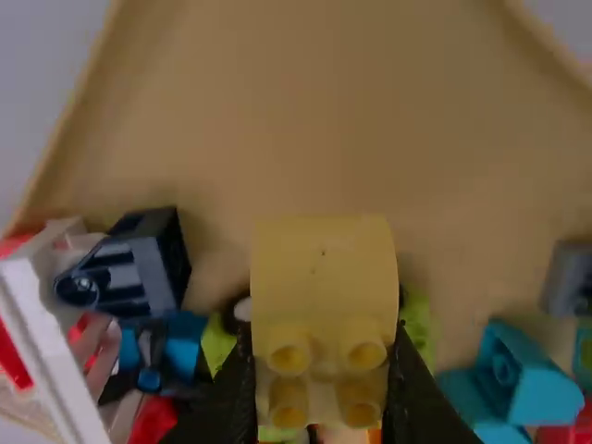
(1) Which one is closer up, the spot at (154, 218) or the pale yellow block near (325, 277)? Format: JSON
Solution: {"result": "pale yellow block near (325, 277)"}
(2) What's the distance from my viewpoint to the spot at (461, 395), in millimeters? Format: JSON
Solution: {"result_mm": 172}
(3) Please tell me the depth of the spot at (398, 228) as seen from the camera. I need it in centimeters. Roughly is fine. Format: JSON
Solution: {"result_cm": 15}
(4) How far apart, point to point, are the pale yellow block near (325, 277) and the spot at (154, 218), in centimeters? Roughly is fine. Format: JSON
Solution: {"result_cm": 8}
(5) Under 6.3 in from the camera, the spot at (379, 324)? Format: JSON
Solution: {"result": true}
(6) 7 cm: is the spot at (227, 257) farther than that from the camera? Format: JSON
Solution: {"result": true}
